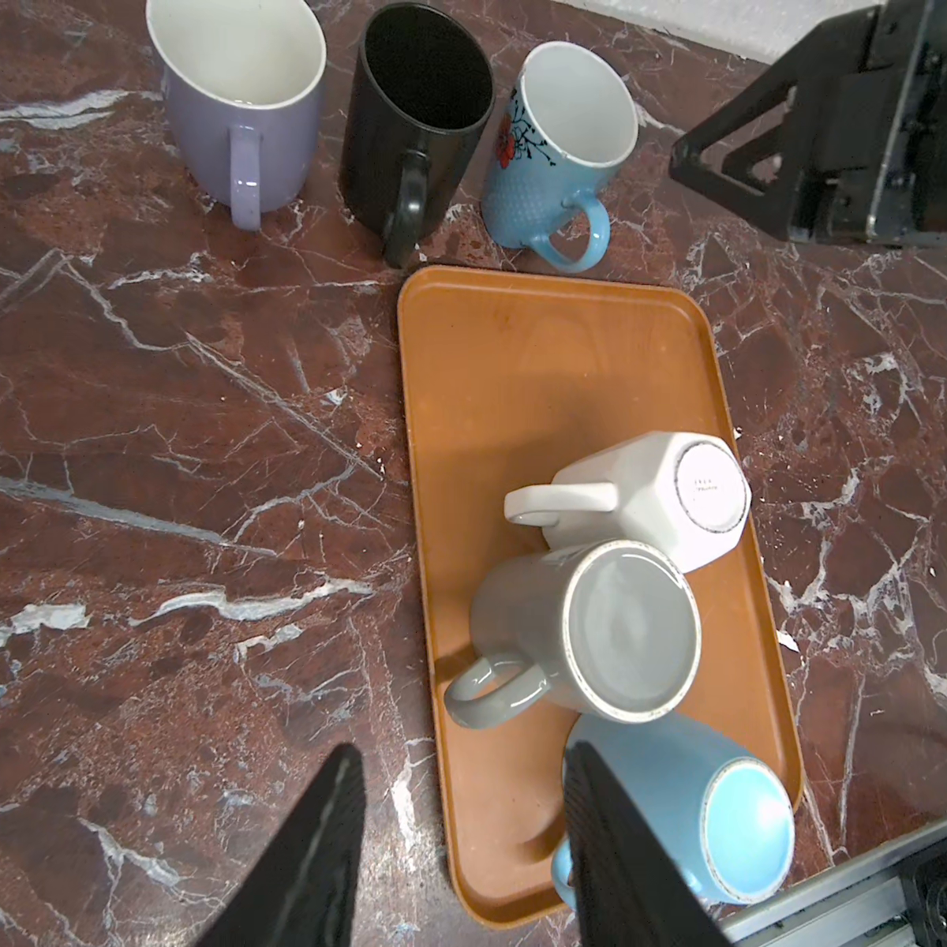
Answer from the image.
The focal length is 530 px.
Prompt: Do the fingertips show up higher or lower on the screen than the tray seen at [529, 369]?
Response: Lower.

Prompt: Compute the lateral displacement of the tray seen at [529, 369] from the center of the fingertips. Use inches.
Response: 2.1 inches to the right.

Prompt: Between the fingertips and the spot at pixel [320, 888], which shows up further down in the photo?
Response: The spot at pixel [320, 888].

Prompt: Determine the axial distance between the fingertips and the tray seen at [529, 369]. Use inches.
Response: About 12.5 inches.

